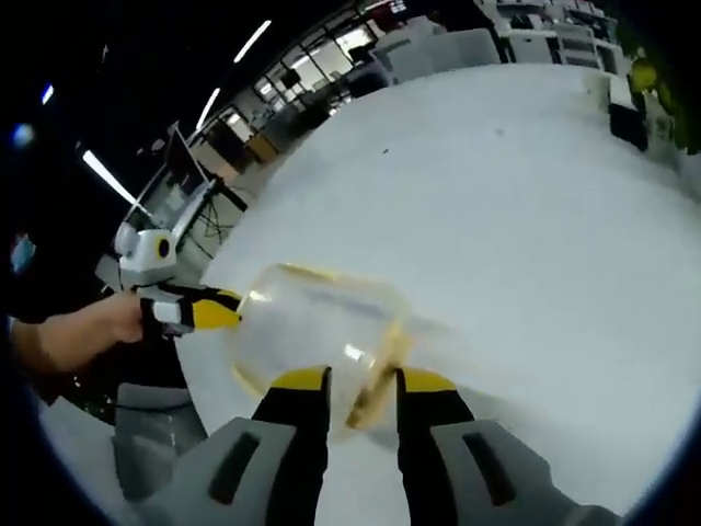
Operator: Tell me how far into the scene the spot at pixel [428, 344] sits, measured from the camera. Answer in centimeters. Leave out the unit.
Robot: 18.0
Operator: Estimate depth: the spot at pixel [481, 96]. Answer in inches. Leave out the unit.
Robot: 14.2
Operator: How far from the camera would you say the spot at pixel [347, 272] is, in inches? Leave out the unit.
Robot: 10.9
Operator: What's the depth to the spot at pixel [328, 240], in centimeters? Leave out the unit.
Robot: 33.2
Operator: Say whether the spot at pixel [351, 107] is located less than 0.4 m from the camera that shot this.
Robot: no
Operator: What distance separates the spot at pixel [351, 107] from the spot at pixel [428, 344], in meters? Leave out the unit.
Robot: 0.961
